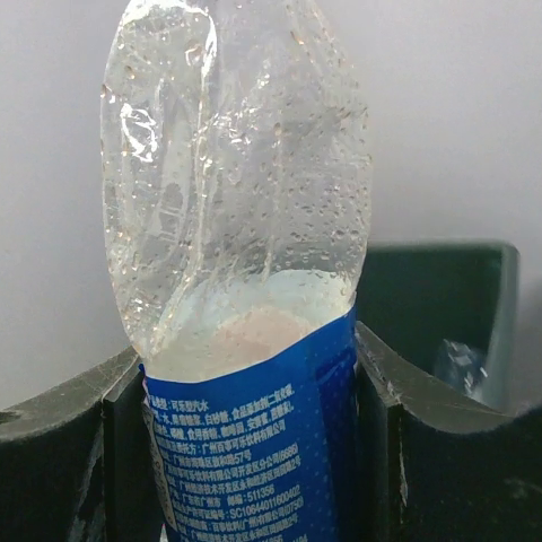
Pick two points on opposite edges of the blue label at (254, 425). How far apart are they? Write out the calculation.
Physical size ≈ 4.1 cm
Endpoints: (148, 425), (355, 425)
Apparent size = 355 - 148 = 207 px
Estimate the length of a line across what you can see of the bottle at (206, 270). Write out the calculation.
Physical size ≈ 5.1 cm
Endpoints: (110, 270), (360, 270)
Apparent size = 360 - 110 = 250 px
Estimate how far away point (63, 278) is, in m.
0.547
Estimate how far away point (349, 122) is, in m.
0.097
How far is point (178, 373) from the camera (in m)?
0.087
